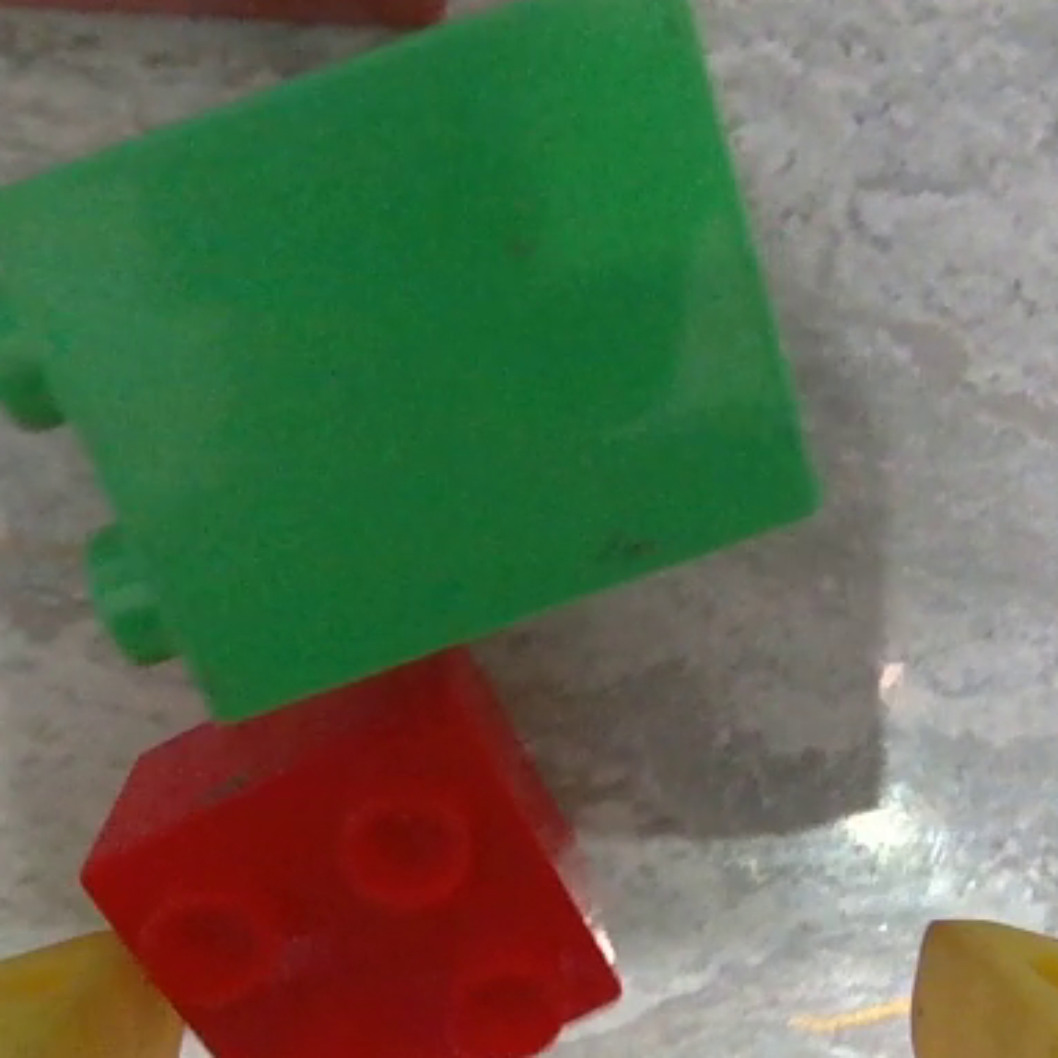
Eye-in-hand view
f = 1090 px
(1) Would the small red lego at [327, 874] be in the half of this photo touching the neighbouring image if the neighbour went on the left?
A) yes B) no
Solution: A) yes
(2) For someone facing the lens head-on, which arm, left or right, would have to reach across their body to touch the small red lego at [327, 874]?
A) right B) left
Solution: B) left
